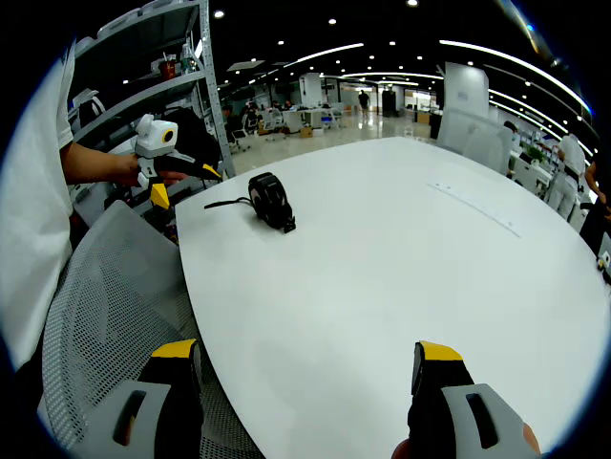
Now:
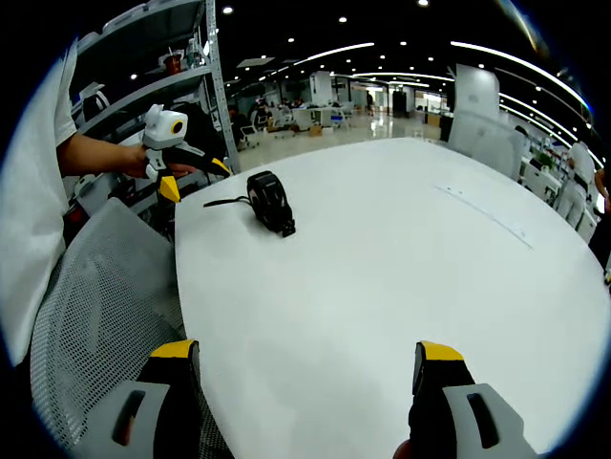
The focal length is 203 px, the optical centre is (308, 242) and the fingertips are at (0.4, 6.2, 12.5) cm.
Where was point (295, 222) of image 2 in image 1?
[295, 220]
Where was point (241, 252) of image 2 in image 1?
[242, 252]
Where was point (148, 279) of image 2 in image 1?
[156, 278]
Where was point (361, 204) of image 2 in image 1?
[357, 200]
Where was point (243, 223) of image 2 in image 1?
[245, 222]
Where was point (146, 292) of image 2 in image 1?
[155, 289]
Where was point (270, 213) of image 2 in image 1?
[271, 212]
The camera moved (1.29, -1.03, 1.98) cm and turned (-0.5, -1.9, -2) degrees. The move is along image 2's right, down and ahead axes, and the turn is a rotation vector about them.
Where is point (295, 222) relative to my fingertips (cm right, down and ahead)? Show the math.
In image 1: (295, 220)
Lens distortion: small
Without the rotation = (295, 220) rotated by (0.5, 1.9, 2) degrees = (303, 218)
Disparity in x = 303 − 295 = 8 px, too small to triangulate
Estimated depth ≈ 32.3 cm
Right of the camera = (x − centre x) × depth ÷ focal length = (295 − 308) × 32.3 ÷ 203 = -2.1 cm
Down from the camera = (y − centre y) × depth ÷ focal length = (222 − 242) × 32.3 ÷ 203 = -3.2 cm
From the fingertips = (right, down, depth) − fingertips = (-2.1, -3.2, 32.3) − (0.4, 6.2, 12.5) = (-2.5, -9.4, 19.8) cm
Between the fingers? no
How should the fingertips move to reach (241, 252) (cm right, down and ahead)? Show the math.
In image 1: (242, 252)
Lens distortion: too large to triangulate
Estimated depth ≈ 27.9 cm
Right of the camera ≈ -9.7 cm
Down from the camera ≈ 1.5 cm
From the fingertips = (right, down, depth) − fingertips = (-9.7, 1.5, 27.9) − (0.4, 6.2, 12.5) = (-10.1, -4.7, 15.4) cm
Between the fingers? no
